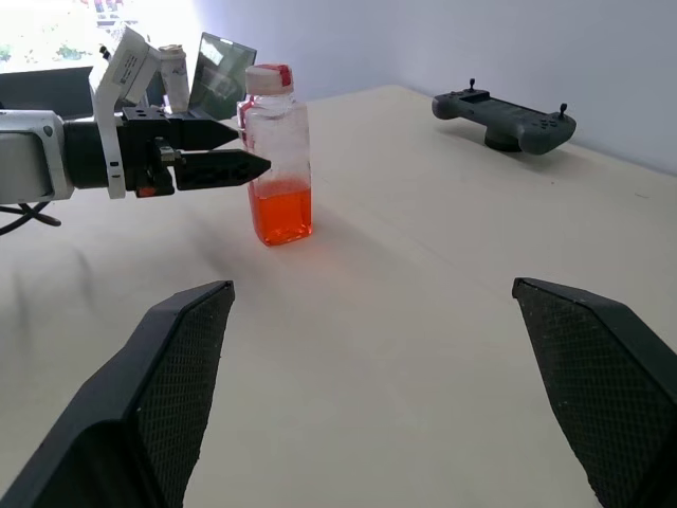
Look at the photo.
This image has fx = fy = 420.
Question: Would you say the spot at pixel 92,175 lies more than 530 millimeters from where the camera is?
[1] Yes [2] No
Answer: [2]

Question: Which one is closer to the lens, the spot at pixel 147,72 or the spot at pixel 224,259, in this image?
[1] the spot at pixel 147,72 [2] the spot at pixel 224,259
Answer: [1]

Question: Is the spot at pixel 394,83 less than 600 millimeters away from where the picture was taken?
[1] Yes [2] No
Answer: [2]

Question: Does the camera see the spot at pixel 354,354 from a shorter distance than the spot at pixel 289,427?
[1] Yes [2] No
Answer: [2]

